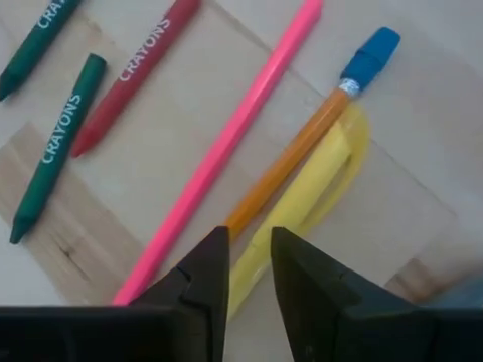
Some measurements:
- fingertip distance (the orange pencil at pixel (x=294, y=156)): 0.04 metres
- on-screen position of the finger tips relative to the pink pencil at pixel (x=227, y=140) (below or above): Below
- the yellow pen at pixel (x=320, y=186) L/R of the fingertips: Right
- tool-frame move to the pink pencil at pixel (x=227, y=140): 0.01 metres left, then 0.03 metres up, then 0.03 metres forward
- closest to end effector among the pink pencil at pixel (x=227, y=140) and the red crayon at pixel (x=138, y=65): The pink pencil
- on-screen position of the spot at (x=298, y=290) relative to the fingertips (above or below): Below
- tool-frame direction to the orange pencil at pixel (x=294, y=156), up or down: Up
